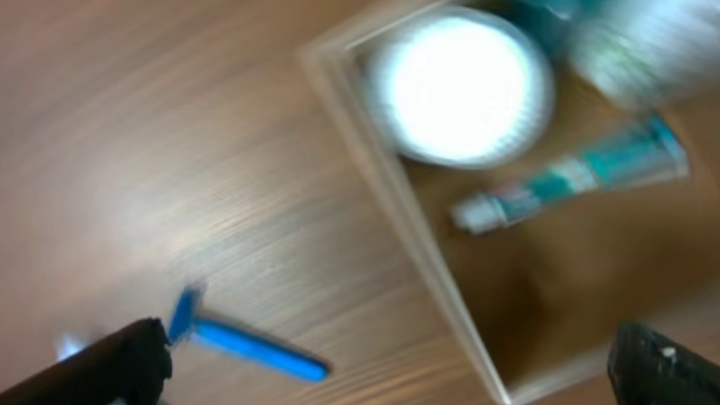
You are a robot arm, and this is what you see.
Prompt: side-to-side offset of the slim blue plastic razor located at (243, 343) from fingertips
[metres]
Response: I'd say 0.097 metres left.

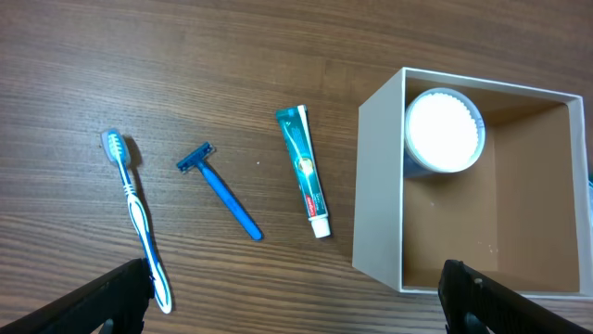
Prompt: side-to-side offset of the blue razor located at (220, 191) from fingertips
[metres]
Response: I'd say 0.076 metres left.

